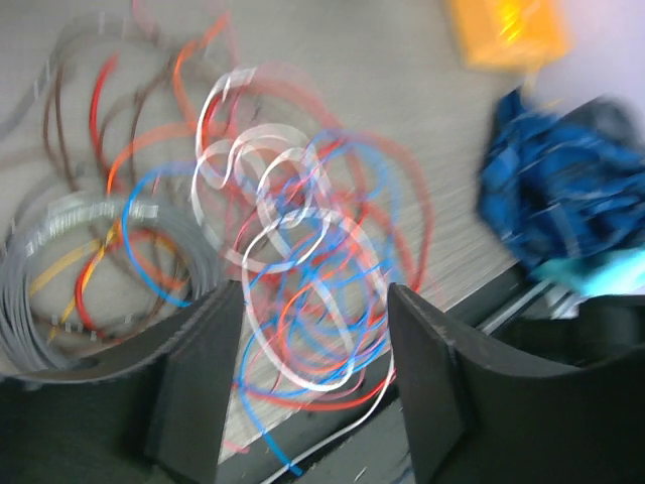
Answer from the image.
The distance from the camera to the grey coil seen at (40, 293) is 211 mm.
Of the surface at (352, 59) and the surface at (565, 104), the lower depth value goes to the surface at (352, 59).
The straight-line distance between the surface at (565, 104) and the grey coil seen at (40, 293) is 742 mm.
